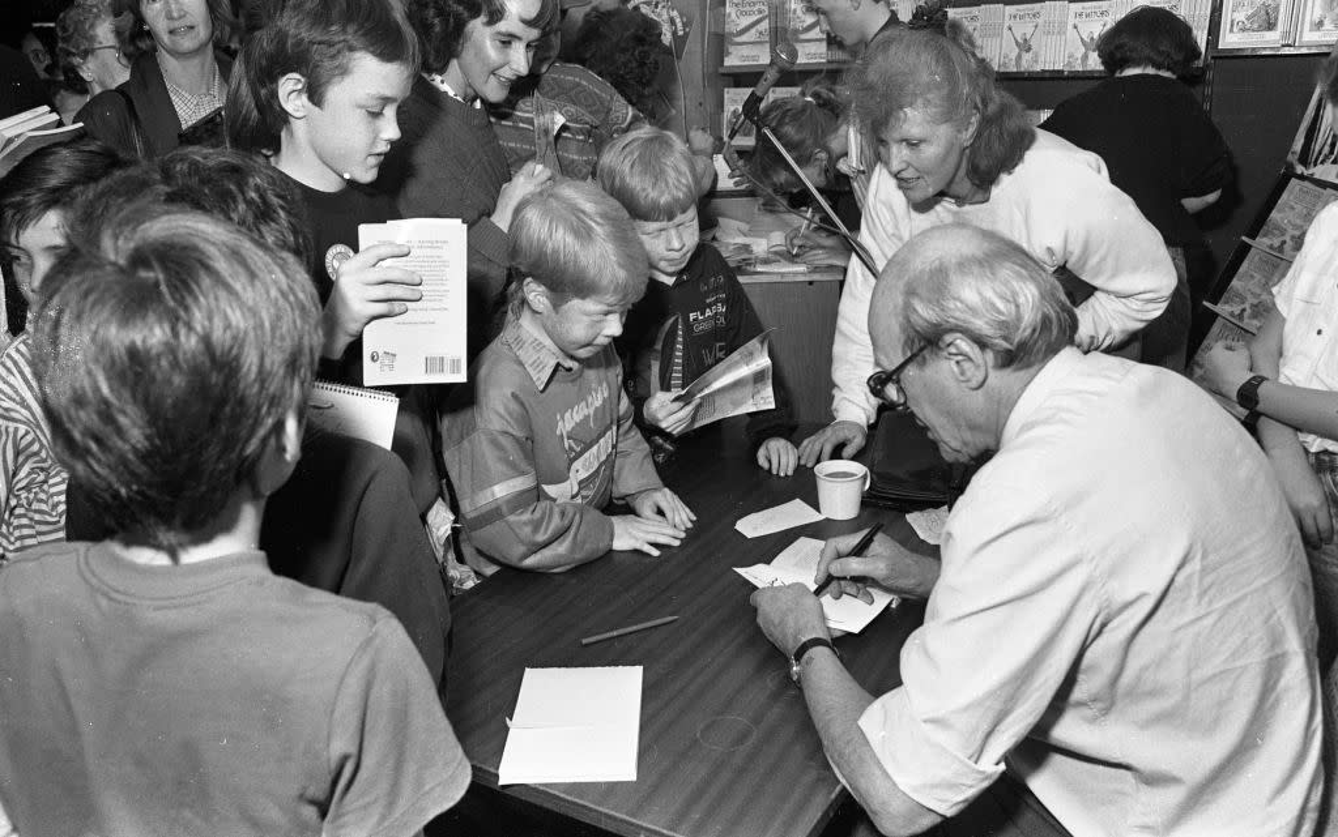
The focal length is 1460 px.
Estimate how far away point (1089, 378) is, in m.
1.754
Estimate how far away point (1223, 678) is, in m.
1.676
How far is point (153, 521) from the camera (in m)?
1.385
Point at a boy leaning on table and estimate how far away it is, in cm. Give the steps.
Position in the image: (559, 400)
Opposite edges: (549, 571), (570, 180)
Span in the image = sqrt((570 - 549)**2 + (571 - 180)**2) = 392 px
Actual span ~ 60.0 cm
Depth = focal length * actual span / span in the image = 1460 * 60.0 / 392 = 223.5 cm
